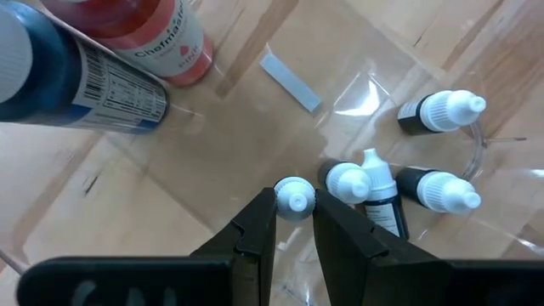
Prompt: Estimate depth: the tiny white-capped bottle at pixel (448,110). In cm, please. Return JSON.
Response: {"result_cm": 11.1}

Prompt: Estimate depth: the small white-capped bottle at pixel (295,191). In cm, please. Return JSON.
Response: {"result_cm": 10.1}

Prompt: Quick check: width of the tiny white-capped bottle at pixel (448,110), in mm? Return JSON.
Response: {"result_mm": 17}

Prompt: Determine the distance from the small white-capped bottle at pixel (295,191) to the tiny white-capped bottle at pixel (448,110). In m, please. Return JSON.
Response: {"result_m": 0.071}

